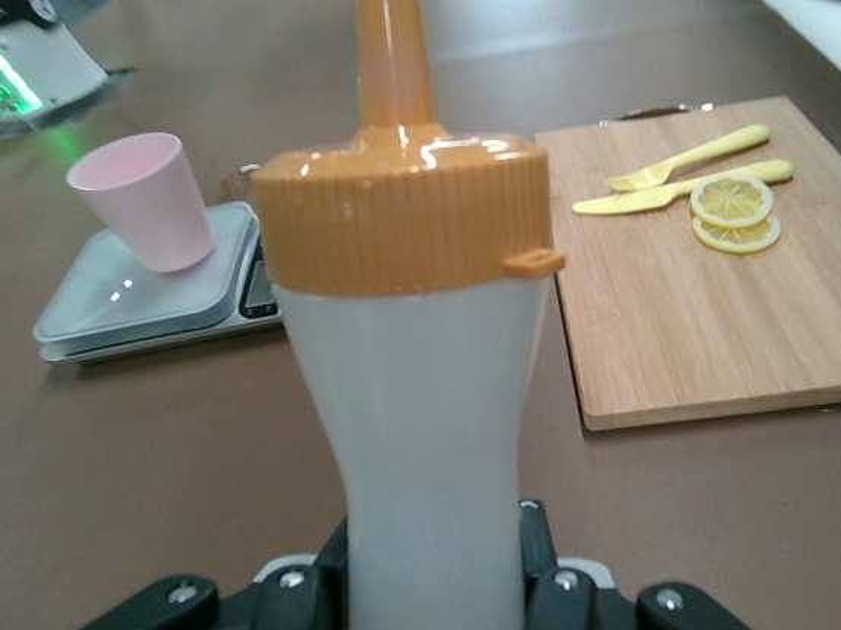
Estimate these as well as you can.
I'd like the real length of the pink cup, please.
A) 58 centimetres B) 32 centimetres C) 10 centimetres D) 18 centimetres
C)
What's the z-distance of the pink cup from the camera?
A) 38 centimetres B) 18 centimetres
A)
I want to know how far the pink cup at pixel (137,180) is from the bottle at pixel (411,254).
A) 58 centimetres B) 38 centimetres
B)
